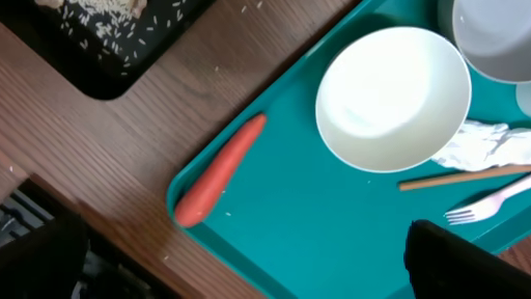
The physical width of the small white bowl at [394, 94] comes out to 11.8 centimeters.
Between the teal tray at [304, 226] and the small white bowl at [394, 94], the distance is 16.6 centimeters.
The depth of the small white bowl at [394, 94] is 29.9 centimeters.
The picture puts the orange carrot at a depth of 31.6 centimeters.
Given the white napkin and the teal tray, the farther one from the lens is the teal tray.
